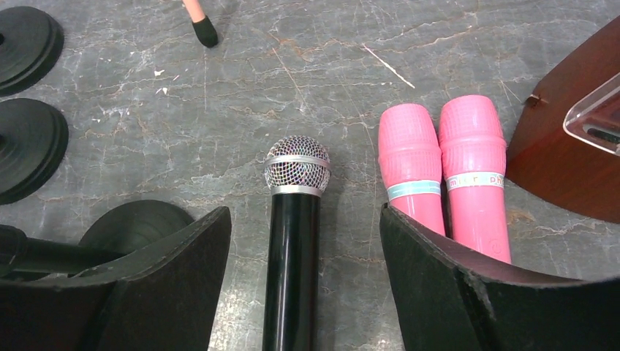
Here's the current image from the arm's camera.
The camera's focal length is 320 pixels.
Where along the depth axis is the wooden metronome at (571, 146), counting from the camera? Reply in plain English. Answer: 18.8 centimeters or so.
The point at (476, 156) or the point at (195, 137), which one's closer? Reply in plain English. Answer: The point at (476, 156) is nearer the lens.
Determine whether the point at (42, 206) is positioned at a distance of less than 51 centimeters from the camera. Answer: yes
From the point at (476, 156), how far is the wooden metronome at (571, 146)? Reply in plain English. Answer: Approximately 5.1 centimeters.
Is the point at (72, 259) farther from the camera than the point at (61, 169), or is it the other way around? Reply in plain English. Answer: Looks like the point at (61, 169).
